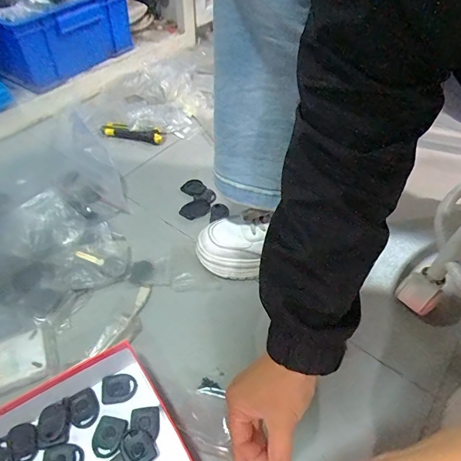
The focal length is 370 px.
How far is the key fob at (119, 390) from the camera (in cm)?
42.9
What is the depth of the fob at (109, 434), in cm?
39.6
